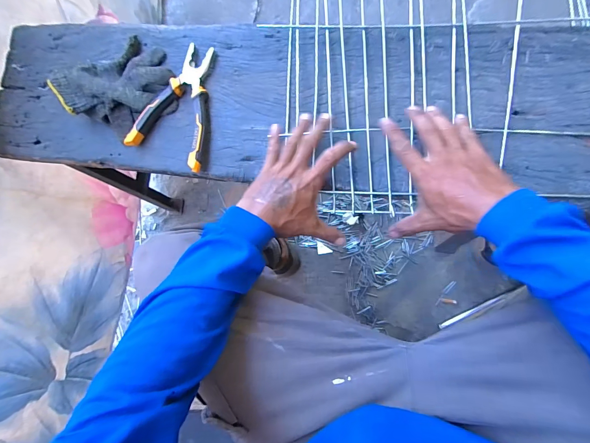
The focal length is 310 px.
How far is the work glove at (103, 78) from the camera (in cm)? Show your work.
Opposite edges: (61, 104), (166, 54)
Real size parallel to the image plane ≈ 18.8 cm
Size in pixels = sqrt((166 - 61)^2 + (104 - 54)^2) = 116 px
Depth = focal length * real size / size in pixels = 310 * 18.8 / 116 = 50.2 cm
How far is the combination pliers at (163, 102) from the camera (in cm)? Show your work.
Opposite edges: (213, 47), (125, 145)
Real size parallel to the image plane ≈ 20.3 cm
Size in pixels = sqrt((213 - 125)^2 + (145 - 47)^2) = 132 px
Depth = focal length * real size / size in pixels = 310 * 20.3 / 132 = 47.7 cm
